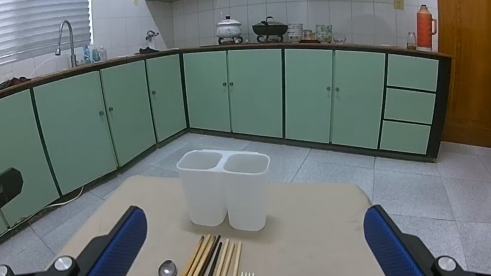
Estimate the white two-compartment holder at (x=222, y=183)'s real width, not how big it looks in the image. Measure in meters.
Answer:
0.144
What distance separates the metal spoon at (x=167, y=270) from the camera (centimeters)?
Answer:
35.0
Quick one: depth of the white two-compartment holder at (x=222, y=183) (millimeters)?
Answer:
420
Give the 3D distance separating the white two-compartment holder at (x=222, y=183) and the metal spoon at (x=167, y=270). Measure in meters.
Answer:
0.168
